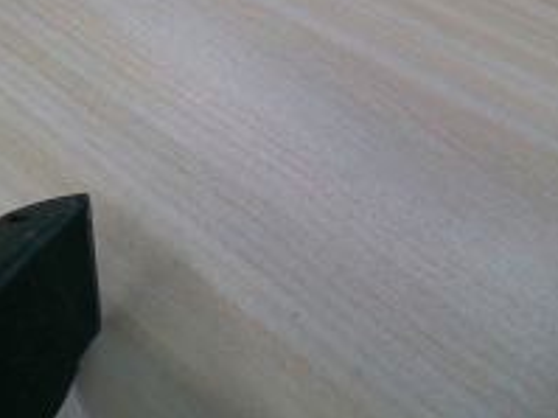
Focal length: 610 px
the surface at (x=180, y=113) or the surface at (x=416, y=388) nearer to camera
The surface at (x=416, y=388) is closest.
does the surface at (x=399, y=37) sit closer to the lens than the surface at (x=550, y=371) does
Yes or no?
no
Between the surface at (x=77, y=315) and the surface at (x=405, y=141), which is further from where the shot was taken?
My answer is the surface at (x=405, y=141).
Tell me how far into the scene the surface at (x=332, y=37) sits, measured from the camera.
It's roughly 5 inches from the lens.
